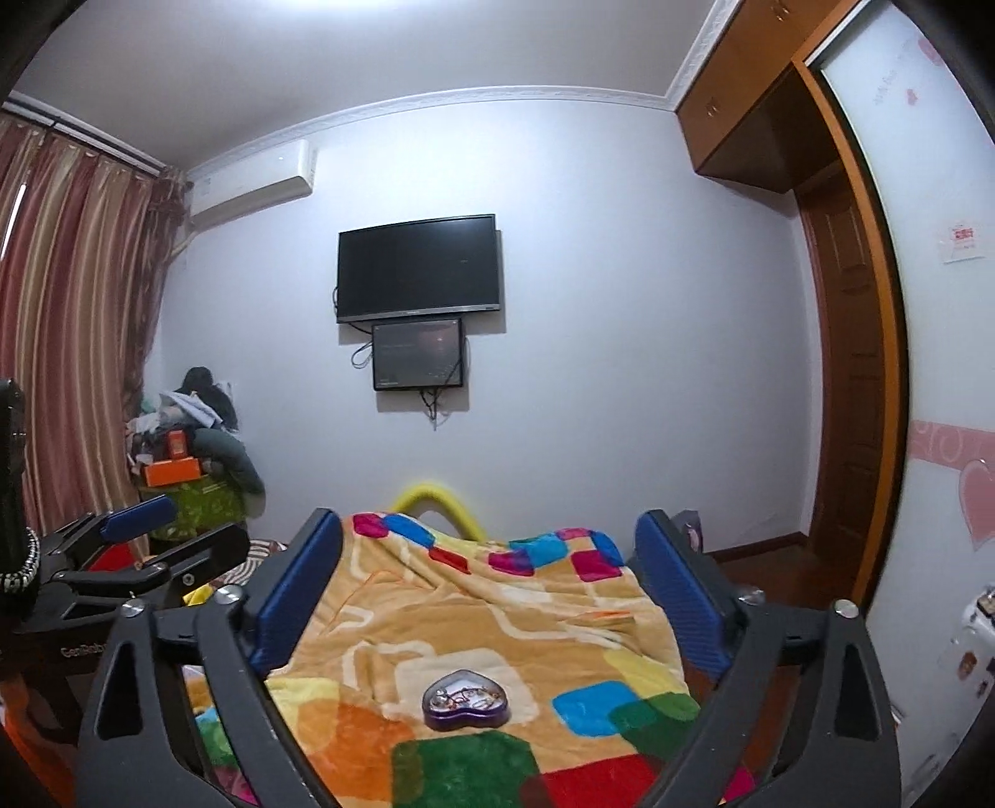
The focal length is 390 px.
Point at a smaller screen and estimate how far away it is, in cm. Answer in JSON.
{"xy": [418, 362], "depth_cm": 158.6}
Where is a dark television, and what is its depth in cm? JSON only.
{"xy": [418, 269], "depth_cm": 156.0}
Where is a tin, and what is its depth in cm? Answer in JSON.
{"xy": [467, 698], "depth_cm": 38.0}
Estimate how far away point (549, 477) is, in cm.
166.6
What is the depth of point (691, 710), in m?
0.32
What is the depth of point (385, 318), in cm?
159.9
